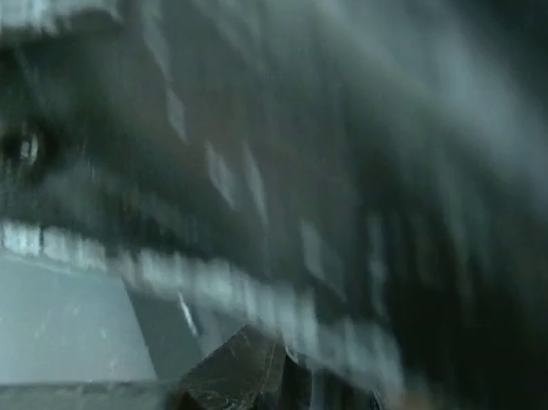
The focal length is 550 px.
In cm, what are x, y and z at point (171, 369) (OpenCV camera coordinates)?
(-8.2, 13.3, 44.3)

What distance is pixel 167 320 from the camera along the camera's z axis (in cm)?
44.7

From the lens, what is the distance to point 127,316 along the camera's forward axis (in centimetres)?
46.5

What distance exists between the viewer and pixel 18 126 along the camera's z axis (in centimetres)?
6.7

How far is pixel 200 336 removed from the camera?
43.3cm

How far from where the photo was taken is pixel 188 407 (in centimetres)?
4.2

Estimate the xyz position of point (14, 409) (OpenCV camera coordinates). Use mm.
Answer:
(-16, 13, 34)

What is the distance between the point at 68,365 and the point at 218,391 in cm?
46.4

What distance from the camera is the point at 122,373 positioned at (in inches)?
18.27

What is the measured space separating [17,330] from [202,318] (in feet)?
0.658

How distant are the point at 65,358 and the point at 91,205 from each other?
48.3 centimetres

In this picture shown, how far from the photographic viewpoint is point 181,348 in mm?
440

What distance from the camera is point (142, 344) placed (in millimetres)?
457

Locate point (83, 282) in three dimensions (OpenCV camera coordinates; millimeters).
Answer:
(-165, 68, 487)

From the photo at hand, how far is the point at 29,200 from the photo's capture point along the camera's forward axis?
6.7 centimetres
